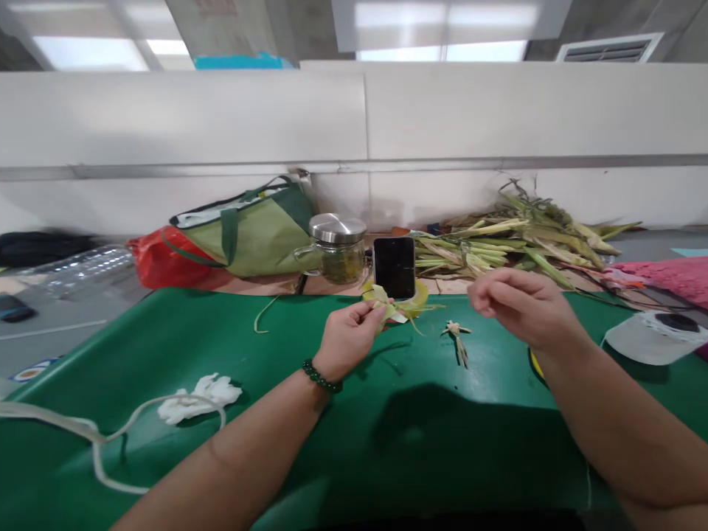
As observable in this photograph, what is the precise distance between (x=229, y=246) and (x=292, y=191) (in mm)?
205

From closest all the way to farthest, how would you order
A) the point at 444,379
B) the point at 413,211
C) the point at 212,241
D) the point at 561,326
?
1. the point at 561,326
2. the point at 444,379
3. the point at 212,241
4. the point at 413,211

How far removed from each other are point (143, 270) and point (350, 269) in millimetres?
429

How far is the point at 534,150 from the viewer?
1.761 ft

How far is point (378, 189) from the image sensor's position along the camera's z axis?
0.639 m

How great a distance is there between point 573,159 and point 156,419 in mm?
1033

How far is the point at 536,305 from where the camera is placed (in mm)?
172

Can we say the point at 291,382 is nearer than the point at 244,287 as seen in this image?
Yes

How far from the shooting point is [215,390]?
0.310 meters

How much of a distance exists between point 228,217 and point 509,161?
25.80 inches

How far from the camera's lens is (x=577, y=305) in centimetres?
42.6

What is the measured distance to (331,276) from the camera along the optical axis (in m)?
0.511

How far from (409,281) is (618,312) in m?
0.421

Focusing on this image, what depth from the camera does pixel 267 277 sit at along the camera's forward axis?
597 millimetres

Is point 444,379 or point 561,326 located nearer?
point 561,326

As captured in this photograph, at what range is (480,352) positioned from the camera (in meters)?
0.339

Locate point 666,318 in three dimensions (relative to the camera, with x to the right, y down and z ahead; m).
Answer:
(0.430, 0.096, 0.274)

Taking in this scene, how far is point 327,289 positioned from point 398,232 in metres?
0.385

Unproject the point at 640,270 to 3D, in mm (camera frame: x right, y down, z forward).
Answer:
(643, 15, 456)

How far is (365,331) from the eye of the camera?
258 millimetres

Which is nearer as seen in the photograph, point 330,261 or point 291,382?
point 291,382

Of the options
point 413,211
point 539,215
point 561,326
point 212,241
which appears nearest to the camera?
point 561,326

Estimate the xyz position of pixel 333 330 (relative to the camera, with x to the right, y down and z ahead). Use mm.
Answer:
(-22, 98, 262)
